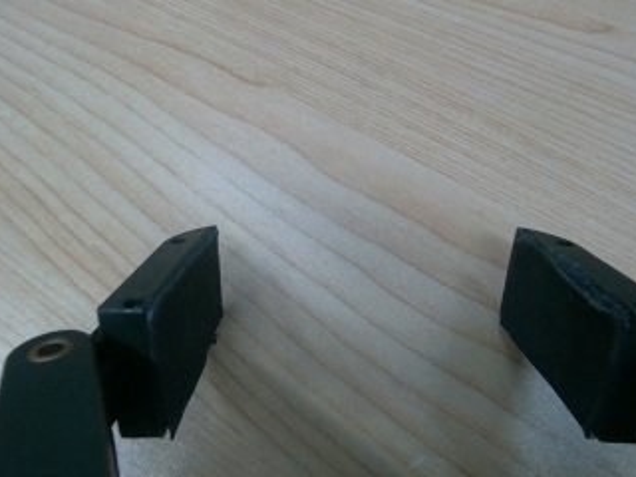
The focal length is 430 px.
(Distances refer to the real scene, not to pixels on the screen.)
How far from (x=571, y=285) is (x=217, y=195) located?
8.9cm

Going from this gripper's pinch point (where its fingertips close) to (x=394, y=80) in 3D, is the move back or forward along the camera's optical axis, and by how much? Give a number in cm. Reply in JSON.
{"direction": "forward", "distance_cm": 3.1}

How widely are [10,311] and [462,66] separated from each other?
15.2 centimetres

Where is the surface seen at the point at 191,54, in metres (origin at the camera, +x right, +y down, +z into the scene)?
(-0.044, -0.064, 0.151)

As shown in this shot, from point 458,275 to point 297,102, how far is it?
74 mm

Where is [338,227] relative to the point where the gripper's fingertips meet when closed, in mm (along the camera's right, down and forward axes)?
(-4, -9, 4)

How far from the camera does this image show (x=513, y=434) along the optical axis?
3.62 inches

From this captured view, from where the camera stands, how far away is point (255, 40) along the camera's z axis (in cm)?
15.4

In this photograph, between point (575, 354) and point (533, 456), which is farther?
point (533, 456)

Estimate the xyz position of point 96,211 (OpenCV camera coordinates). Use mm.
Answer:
(-62, -7, 120)

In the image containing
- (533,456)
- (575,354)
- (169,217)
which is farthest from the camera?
(169,217)

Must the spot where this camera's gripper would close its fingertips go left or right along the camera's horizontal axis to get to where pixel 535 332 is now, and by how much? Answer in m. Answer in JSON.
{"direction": "right", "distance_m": 0.031}

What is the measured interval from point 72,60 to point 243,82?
0.204 ft

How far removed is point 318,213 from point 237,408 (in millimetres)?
53

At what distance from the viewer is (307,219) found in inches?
4.65

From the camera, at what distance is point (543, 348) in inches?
3.01

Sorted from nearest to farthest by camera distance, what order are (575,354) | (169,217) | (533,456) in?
(575,354)
(533,456)
(169,217)

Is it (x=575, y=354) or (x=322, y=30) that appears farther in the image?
(x=322, y=30)

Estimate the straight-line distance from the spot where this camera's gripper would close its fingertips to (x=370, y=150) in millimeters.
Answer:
38

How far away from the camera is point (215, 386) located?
0.097 metres

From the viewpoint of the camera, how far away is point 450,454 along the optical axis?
0.090m

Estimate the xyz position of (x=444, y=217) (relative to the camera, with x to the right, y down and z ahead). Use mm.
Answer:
(34, -6, 118)

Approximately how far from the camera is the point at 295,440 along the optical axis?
9.2cm

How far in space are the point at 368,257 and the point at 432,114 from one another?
0.055m

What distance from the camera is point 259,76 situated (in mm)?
145

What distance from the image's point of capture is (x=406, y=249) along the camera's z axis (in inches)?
4.47

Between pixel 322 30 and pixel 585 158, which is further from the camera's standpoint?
pixel 322 30
